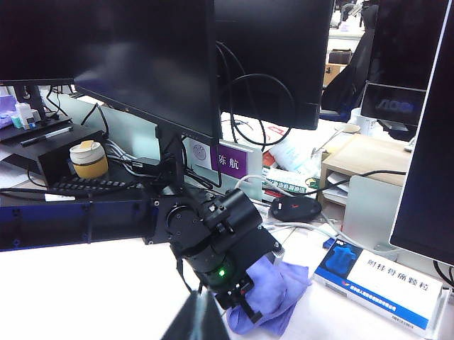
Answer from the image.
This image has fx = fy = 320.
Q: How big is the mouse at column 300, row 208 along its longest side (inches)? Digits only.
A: 4.4
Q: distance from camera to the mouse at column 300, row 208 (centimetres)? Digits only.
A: 72.4
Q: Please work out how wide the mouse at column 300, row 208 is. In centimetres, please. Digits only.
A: 6.0
